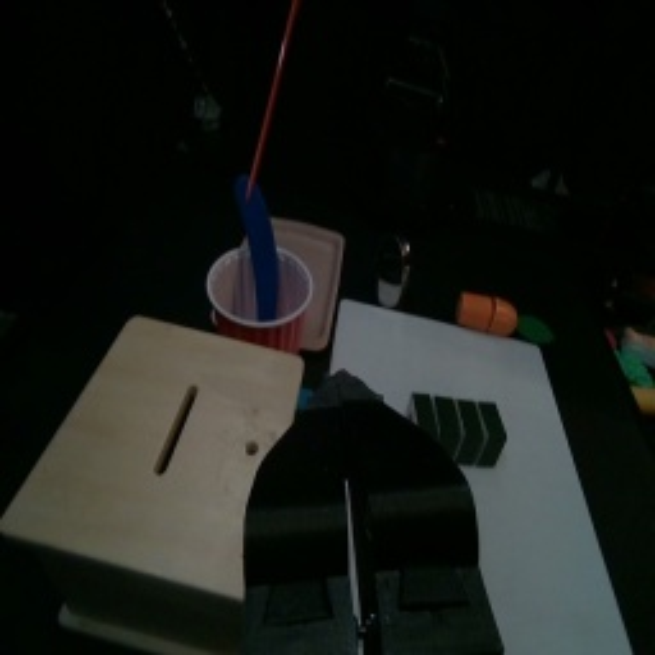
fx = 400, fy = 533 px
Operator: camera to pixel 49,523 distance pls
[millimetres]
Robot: 220 mm
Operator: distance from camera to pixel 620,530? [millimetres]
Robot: 396 mm
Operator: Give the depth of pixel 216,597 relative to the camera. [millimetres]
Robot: 212 mm
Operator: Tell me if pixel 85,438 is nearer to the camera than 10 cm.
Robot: nope
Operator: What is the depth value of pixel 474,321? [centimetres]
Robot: 55.5 cm
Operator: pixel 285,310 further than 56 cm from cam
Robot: nope
